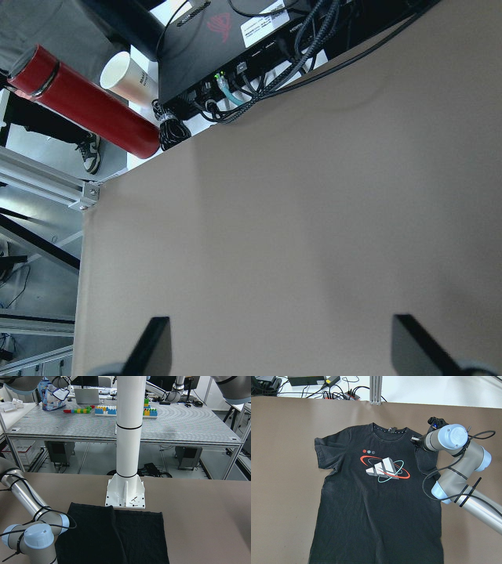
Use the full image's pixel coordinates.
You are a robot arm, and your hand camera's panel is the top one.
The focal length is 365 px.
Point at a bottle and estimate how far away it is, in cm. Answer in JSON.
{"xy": [87, 105], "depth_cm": 50.3}
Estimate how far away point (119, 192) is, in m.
0.51
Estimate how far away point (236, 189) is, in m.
0.40
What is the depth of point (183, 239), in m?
0.41
